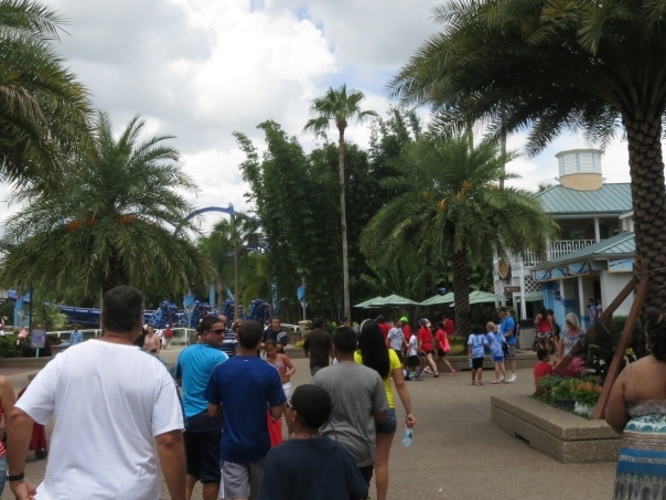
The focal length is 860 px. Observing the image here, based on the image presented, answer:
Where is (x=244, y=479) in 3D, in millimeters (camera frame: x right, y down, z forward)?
(-584, 1509, 5822)

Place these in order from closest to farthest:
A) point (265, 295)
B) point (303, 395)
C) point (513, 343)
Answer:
point (303, 395), point (513, 343), point (265, 295)

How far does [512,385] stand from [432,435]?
7529 mm

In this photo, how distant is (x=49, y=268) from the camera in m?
20.4

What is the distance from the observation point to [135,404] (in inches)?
145

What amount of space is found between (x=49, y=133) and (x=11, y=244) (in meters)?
10.3

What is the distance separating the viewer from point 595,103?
43.9ft

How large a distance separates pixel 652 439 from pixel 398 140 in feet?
130

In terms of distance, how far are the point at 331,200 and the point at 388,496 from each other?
3310 centimetres

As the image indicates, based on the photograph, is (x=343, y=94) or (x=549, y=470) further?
(x=343, y=94)

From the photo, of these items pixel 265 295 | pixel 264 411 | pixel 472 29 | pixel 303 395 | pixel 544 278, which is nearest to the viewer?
pixel 303 395

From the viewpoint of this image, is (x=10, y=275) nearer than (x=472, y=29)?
No

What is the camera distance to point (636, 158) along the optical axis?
11328 millimetres

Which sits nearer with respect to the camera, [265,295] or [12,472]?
[12,472]

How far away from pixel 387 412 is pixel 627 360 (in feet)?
22.2

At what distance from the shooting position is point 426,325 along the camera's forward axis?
23430 mm

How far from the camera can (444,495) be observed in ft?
26.1

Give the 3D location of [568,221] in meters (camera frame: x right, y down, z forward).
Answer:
(10.71, -1.31, 39.03)

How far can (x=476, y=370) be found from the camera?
19.2 metres

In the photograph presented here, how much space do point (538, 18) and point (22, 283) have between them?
1452 centimetres

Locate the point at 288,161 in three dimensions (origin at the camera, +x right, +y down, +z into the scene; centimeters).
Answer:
(-205, -407, 3961)

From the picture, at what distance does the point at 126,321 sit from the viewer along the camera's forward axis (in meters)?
3.77

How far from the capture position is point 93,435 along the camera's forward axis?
361 cm
